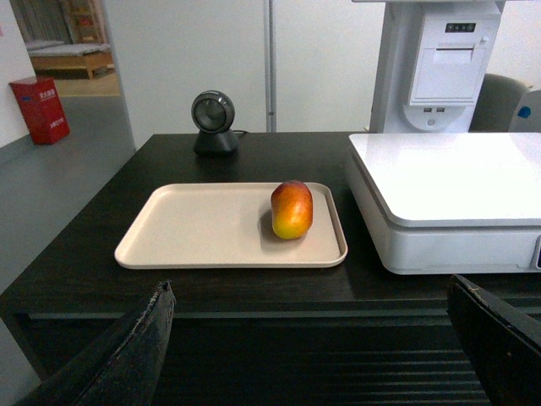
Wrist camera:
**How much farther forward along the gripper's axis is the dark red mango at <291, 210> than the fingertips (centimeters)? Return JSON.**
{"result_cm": 31.3}

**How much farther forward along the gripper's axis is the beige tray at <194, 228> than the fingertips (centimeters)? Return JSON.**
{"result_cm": 34.3}

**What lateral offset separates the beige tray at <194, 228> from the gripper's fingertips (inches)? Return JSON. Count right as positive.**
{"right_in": -5.1}

